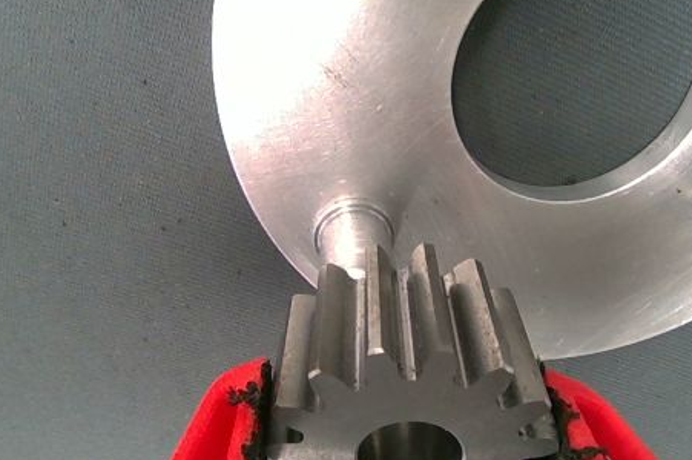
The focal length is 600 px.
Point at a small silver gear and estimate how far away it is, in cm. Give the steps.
Location: (411, 399)
Endpoints: (274, 397), (544, 388)
Apparent span = √((544 − 274)² + (397 − 388)²) = 270 px
Physical span ≈ 3.6 cm
Distance = focal length × physical span / apparent span = 600 × 3.6 / 270 = 8.0 cm
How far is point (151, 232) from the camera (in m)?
0.133
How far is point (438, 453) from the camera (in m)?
0.089
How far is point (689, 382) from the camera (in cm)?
16.3
